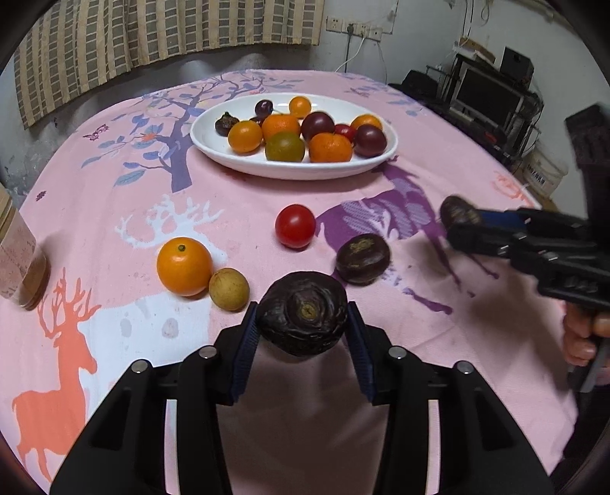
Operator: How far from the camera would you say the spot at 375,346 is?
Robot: About 8.3 centimeters from the camera.
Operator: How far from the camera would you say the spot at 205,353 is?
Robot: About 7.5 centimeters from the camera.
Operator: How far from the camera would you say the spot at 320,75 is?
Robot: About 54.6 centimeters from the camera.
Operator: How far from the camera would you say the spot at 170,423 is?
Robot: About 9.1 centimeters from the camera.
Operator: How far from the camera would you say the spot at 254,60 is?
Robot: About 78.0 centimeters from the camera.
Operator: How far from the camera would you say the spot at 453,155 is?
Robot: About 31.0 centimeters from the camera.
